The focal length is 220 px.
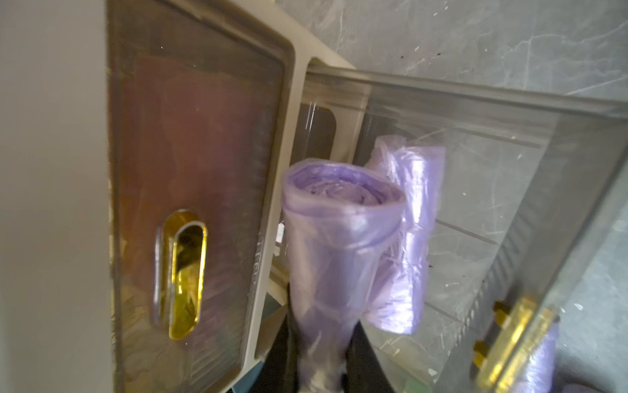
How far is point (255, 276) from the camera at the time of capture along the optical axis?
0.454ft

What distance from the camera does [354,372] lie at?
0.215 feet

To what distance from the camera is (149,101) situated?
74mm

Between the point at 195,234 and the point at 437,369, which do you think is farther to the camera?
the point at 437,369

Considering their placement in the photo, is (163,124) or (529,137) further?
(529,137)

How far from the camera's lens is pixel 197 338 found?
11.9 cm

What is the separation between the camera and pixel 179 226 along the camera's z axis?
9.2cm

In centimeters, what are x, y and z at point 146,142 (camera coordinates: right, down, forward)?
(-5.7, -1.7, 7.7)

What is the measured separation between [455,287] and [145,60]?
0.884ft

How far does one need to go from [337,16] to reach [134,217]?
284 mm

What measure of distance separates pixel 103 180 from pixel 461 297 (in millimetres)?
269

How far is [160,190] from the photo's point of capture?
85 millimetres

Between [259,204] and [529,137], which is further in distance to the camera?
[529,137]

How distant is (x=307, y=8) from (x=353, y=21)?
0.08 m

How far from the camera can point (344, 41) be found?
254mm

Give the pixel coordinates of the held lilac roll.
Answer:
(337, 238)

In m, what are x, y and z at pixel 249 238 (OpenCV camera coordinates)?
(-0.037, 0.022, 0.129)

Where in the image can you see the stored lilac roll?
[410, 218]

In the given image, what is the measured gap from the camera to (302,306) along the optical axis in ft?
0.23
